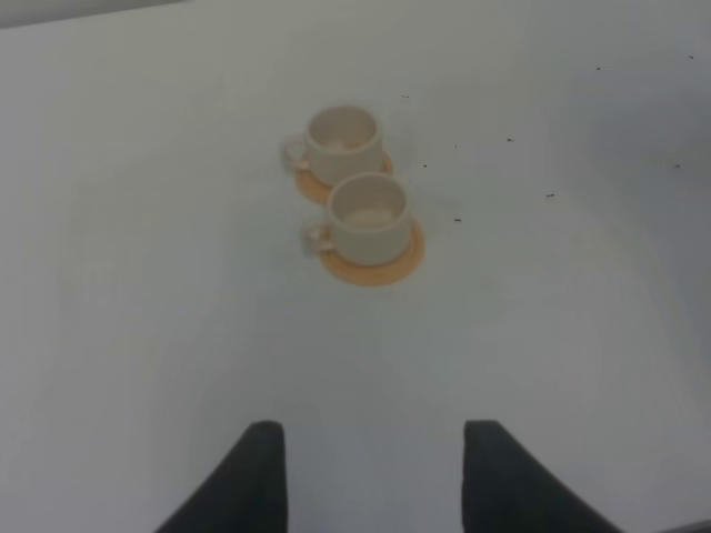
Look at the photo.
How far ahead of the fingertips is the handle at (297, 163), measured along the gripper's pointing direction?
~28.7 centimeters.
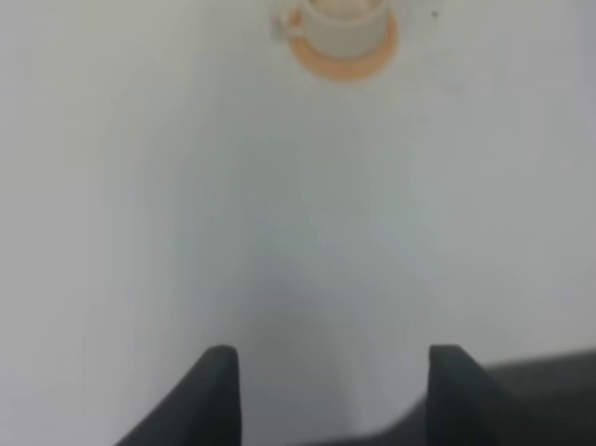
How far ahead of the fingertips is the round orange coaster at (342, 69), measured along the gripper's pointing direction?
~22.5 centimeters.
